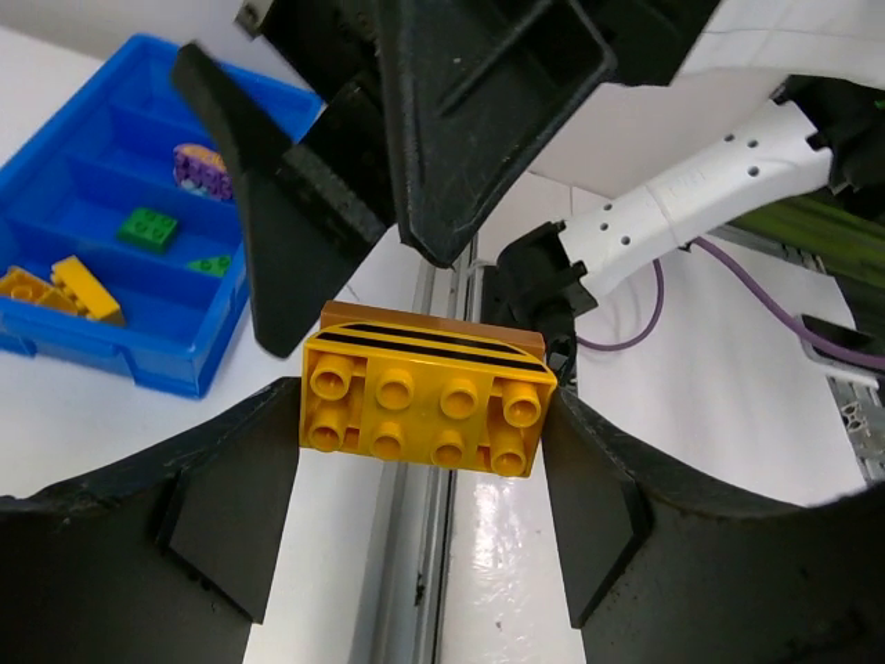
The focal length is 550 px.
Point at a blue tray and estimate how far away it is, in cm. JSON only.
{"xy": [97, 165], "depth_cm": 47.9}
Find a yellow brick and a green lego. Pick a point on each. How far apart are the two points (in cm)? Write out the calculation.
Yellow brick: at (392, 393), depth ≈ 13.6 cm
Green lego: at (148, 228), depth ≈ 50.0 cm
Gap across the image ≈ 28.4 cm
Depth gap = 50.0 − 13.6 = 36.4 cm
Total distance = √(gap across the image² + depth gap²) = √(28.4² + 36.4²) = 46.2 cm
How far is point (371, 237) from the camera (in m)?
0.22
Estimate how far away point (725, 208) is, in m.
0.40
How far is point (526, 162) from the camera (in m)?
0.13
